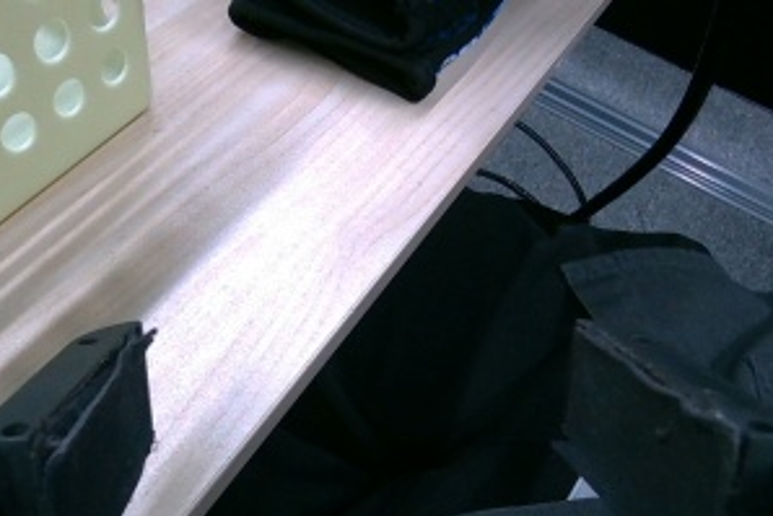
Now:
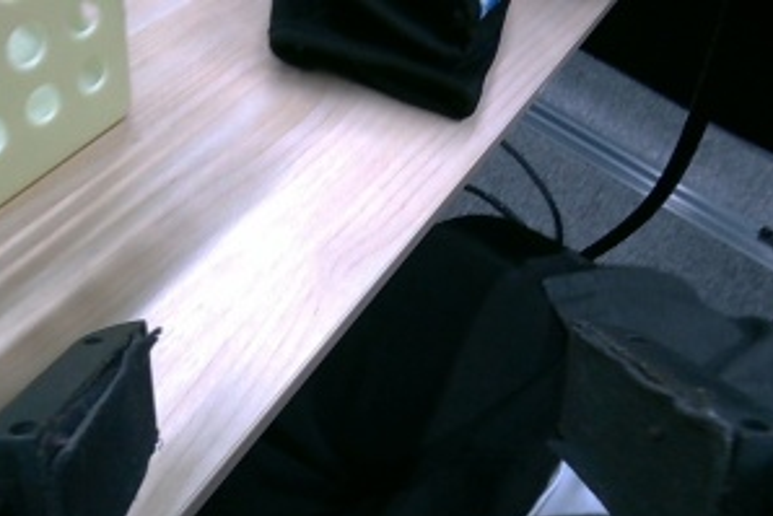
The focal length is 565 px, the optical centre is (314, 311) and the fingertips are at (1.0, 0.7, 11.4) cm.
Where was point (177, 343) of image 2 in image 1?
[205, 321]
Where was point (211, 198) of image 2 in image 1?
[232, 183]
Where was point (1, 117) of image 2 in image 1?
[30, 111]
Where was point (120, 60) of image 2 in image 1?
[140, 54]
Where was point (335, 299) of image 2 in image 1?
[356, 276]
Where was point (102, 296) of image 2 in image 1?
[132, 279]
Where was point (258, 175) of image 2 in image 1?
[276, 159]
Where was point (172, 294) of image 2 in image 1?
[197, 275]
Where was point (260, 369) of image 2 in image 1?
[285, 345]
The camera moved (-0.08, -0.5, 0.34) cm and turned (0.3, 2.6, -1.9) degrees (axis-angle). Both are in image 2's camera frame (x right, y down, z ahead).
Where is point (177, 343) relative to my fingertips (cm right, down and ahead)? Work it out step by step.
Match in image 1: (205, 321)
Lens distortion: small
Corrected for the turn = (205, 321) rotated by (-0.3, -2.6, 1.9) degrees = (178, 320)
Parallax in y = 320 − 343 = -23 px
Pixels from centre = 320 − 311 = 9 px
Depth = (focal length × move down − pixels from centre × move ahead) ÷ parallax = (565 × (-0.5) − 9 × 0.34) ÷ (-23) = (-282.5 − 3.06) ÷ (-23) = -285.56 ÷ (-23) = 12.4 cm
Right of the camera = (x − centre x) × depth ÷ focal length = (177 − 314) × 12.4 ÷ 565 = -3.0 cm
Down from the camera = (y − centre y) × depth ÷ focal length = (343 − 311) × 12.4 ÷ 565 = 0.7 cm
From the fingertips = (right, down, depth) − fingertips = (-3.0, 0.7, 12.4) − (1.0, 0.7, 11.4) = (-4.0, 0.0, 1.0) cm
Between the fingers? maybe
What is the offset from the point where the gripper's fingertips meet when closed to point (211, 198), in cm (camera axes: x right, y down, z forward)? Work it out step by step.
Match in image 1: (232, 183)
Lens distortion: small
Corrected for the turn = (232, 183) rotated by (-0.3, -2.6, 1.9) degrees = (210, 182)
Parallax in y = 182 − 198 = -16 px
Pixels from centre = 182 − 311 = -129 px
Depth = (focal length × move down − pixels from centre × move ahead) ÷ parallax = (565 × (-0.5) − (-129) × 0.34) ÷ (-16) = (-282.5 − (-43.86)) ÷ (-16) = -238.64 ÷ (-16) = 14.9 cm
Right of the camera = (x − centre x) × depth ÷ focal length = (211 − 314) × 14.9 ÷ 565 = -2.7 cm
Down from the camera = (y − centre y) × depth ÷ focal length = (198 − 311) × 14.9 ÷ 565 = -3.0 cm
From the fingertips = (right, down, depth) − fingertips = (-2.7, -3.0, 14.9) − (1.0, 0.7, 11.4) = (-3.7, -3.7, 3.5) cm
Between the fingers? no
